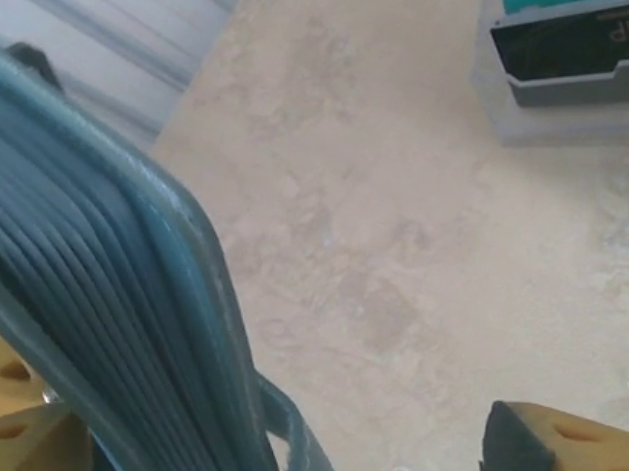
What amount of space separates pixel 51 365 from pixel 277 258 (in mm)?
400

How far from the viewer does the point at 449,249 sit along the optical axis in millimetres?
365

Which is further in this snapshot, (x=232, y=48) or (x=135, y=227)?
(x=232, y=48)

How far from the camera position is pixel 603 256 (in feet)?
0.993

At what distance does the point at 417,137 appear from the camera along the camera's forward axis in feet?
1.355

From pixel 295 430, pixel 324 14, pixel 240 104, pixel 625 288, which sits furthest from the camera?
pixel 240 104

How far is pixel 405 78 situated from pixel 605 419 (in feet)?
0.868

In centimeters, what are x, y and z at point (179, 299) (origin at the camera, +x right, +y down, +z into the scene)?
(-1.6, 0.7, 7.0)

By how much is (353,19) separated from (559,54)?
24.0cm

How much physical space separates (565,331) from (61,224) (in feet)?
0.935

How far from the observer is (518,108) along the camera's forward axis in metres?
0.363

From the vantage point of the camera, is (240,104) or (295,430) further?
(240,104)

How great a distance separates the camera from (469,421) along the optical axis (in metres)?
0.321

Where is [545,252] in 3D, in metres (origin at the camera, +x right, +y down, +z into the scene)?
(0.122, 0.009, 0.324)

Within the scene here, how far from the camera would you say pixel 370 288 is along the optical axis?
39.6 centimetres

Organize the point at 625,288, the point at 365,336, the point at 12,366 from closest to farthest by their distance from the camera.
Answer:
1. the point at 12,366
2. the point at 625,288
3. the point at 365,336

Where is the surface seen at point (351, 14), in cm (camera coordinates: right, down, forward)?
(3.2, -19.1, 51.3)

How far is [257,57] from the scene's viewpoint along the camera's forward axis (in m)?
0.597

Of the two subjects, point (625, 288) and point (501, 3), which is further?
point (501, 3)

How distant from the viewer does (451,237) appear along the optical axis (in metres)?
0.367

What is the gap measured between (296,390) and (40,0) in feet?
1.637

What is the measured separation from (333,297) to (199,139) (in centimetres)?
28.3

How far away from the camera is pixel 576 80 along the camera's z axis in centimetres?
30.2
